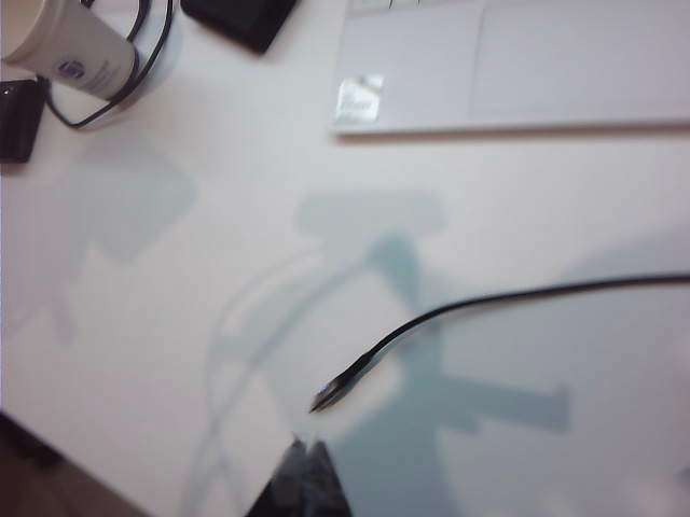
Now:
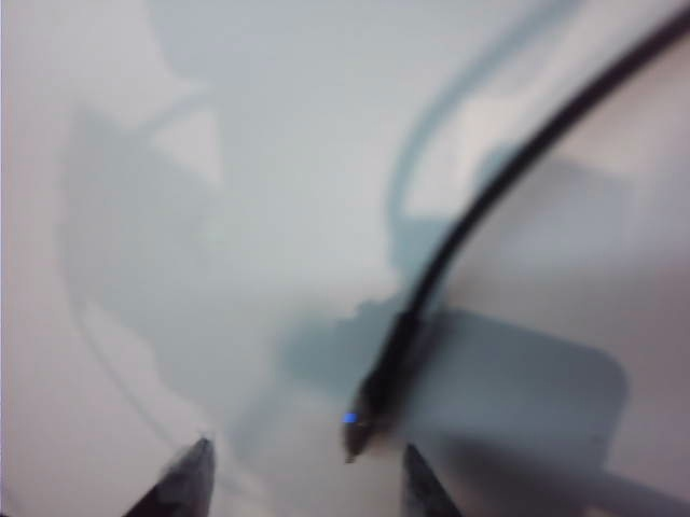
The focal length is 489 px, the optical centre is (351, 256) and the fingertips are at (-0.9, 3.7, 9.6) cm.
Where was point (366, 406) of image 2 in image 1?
[333, 385]
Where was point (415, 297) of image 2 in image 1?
[376, 346]
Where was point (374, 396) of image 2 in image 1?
[340, 381]
